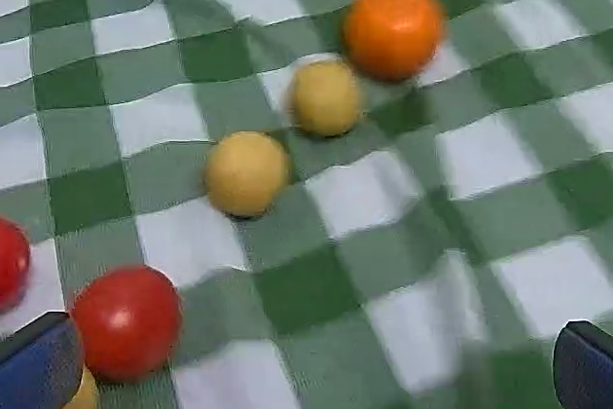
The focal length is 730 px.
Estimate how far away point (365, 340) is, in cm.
19.9
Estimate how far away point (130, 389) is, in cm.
19.0
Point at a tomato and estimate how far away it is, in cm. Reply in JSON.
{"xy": [126, 322], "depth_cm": 18.3}
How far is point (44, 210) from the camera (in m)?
0.234
